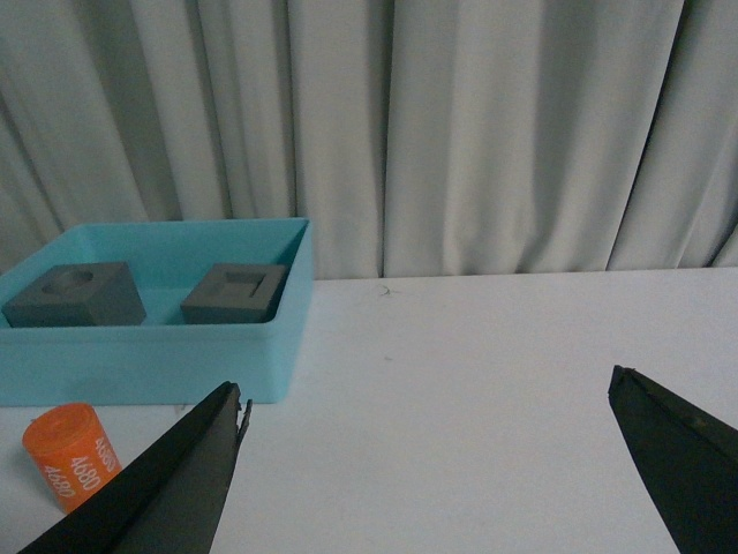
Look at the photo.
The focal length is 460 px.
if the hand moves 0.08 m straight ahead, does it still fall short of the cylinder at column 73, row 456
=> Yep.
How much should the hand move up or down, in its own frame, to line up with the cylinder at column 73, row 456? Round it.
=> Move the gripper 0.20 m down.
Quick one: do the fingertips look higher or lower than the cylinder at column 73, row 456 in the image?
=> In the image, the fingertips appear higher than the cylinder at column 73, row 456.
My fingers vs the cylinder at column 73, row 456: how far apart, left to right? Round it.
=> For the cylinder at column 73, row 456: 0.22 m left.
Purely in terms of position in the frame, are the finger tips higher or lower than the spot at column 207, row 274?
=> The finger tips are lower in the frame.
